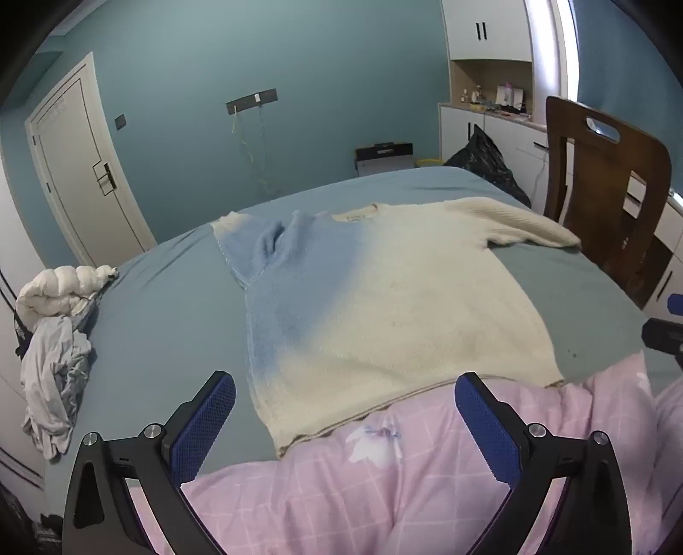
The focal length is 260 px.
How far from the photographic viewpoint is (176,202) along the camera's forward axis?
59.05 inches

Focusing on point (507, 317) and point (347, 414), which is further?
point (507, 317)

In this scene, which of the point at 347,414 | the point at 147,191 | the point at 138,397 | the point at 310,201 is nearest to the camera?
the point at 347,414

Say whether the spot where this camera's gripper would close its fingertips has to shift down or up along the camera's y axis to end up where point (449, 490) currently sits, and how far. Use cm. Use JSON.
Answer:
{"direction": "down", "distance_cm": 15.2}

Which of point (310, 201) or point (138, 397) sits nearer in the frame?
point (138, 397)

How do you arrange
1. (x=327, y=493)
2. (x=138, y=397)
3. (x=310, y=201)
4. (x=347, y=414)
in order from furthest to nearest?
1. (x=310, y=201)
2. (x=138, y=397)
3. (x=347, y=414)
4. (x=327, y=493)

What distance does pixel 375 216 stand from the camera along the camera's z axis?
2.382ft

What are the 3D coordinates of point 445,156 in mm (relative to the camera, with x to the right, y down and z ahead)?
(759, -1075, 1730)

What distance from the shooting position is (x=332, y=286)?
0.545 metres

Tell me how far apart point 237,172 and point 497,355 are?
177.8 centimetres

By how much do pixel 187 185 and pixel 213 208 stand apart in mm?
269

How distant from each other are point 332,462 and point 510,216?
2.311 ft

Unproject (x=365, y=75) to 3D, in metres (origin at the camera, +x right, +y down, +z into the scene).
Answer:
(0.122, -1.462, 1.295)

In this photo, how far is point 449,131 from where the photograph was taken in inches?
60.89

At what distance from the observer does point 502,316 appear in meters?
0.432

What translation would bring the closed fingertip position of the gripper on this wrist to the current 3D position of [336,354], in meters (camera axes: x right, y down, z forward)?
(-0.018, 0.065, 0.299)

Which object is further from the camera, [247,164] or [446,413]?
[247,164]

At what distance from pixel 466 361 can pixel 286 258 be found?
1.490 feet

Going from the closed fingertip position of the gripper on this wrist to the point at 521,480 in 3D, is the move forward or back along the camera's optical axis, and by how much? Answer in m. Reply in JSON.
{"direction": "back", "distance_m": 0.085}

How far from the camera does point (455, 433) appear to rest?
22.7 centimetres

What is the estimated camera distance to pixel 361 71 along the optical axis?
1.269 m

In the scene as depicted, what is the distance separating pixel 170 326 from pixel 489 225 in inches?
34.21

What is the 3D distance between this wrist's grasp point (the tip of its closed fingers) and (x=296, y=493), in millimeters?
219

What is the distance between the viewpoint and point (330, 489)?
22.5 centimetres

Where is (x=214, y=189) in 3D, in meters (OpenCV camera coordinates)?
(-0.926, -0.726, 1.544)

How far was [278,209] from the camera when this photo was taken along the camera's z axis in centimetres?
88.5

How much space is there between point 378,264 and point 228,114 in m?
1.523
